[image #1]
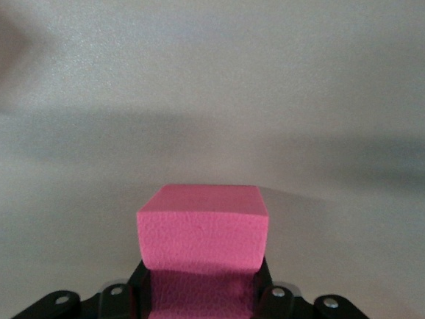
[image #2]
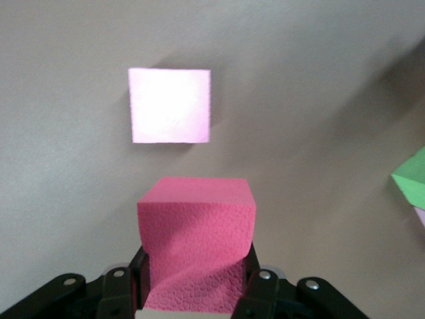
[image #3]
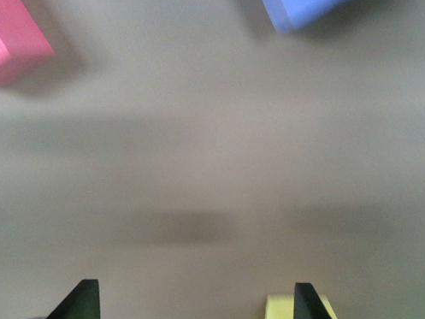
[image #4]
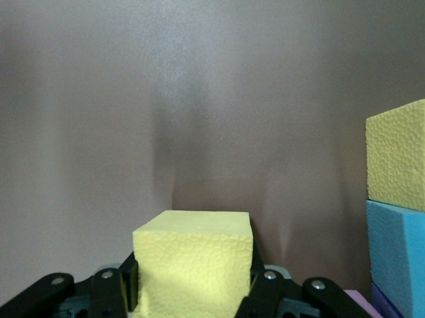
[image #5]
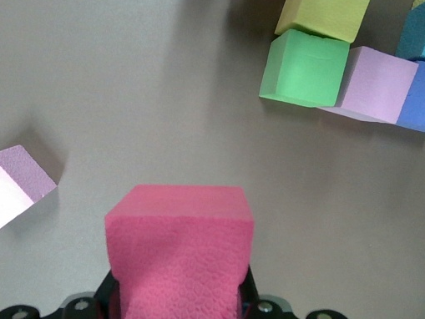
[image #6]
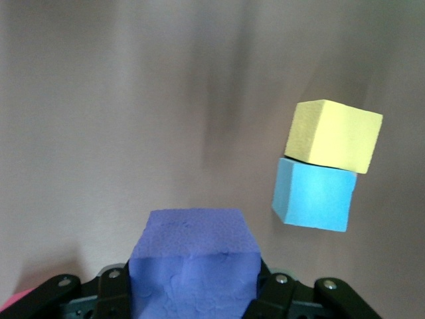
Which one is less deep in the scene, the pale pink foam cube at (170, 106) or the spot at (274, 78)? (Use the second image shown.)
the pale pink foam cube at (170, 106)
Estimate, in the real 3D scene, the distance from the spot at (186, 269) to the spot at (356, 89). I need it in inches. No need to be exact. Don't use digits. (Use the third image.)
nine inches
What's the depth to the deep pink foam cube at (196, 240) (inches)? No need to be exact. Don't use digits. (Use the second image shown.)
five inches
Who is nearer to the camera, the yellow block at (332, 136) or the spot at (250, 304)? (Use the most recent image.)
the spot at (250, 304)
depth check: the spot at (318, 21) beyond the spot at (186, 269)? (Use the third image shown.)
no
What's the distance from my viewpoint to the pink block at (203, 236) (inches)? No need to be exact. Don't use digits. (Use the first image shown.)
five inches
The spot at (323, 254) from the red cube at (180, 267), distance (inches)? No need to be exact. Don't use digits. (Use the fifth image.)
thirteen inches
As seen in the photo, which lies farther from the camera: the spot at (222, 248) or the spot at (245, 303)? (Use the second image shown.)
the spot at (222, 248)
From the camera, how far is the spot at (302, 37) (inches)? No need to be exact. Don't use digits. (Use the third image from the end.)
eight inches
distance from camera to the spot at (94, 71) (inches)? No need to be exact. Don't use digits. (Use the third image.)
ten inches
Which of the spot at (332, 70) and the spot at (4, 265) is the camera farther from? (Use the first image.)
the spot at (4, 265)
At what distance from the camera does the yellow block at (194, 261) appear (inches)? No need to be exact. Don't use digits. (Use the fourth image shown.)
five inches
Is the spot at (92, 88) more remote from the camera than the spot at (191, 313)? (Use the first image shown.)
yes
